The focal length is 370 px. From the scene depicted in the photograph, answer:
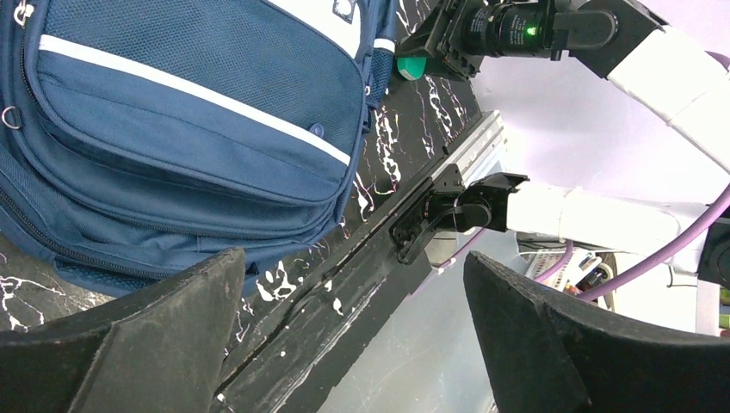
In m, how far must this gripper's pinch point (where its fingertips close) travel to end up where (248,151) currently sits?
0.152

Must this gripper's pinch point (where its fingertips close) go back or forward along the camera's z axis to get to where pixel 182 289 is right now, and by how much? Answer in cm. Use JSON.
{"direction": "back", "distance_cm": 5.3}

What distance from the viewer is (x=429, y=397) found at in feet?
2.030

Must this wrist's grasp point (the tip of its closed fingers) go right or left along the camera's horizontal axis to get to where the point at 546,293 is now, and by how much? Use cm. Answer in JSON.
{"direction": "right", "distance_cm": 5.0}

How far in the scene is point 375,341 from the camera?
527 millimetres

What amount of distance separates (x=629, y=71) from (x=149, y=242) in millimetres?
440

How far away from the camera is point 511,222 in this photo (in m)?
0.478

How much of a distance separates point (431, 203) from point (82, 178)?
443mm

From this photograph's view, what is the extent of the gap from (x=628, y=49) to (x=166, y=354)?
426mm

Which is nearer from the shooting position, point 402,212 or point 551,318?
point 551,318

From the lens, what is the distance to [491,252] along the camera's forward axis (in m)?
0.753

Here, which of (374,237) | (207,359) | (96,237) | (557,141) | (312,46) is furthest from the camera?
(557,141)

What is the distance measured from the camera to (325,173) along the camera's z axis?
1.045 ft

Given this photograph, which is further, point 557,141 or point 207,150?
point 557,141

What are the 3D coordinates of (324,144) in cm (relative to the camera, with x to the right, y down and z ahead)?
(-2.9, -5.5, 31.4)

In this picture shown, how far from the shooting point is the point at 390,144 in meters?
0.541

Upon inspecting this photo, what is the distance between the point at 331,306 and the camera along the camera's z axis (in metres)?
0.475

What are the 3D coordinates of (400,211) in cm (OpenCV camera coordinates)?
(6.3, 0.1, 55.7)

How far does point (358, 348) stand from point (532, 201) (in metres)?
0.296

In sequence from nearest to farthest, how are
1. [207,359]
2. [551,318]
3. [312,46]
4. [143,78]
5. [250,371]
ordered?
[551,318]
[207,359]
[143,78]
[312,46]
[250,371]

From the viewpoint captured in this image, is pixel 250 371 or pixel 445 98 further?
pixel 445 98

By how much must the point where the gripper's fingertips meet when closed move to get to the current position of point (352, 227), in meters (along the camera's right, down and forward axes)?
(-0.005, 0.005, 0.345)

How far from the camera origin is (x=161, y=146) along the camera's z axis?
22.8cm

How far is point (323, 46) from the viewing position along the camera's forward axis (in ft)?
1.073

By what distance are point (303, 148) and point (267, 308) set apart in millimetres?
203

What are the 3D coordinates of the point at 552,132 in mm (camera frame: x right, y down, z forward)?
(369, -149, 703)

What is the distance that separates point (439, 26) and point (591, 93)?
33.2 cm
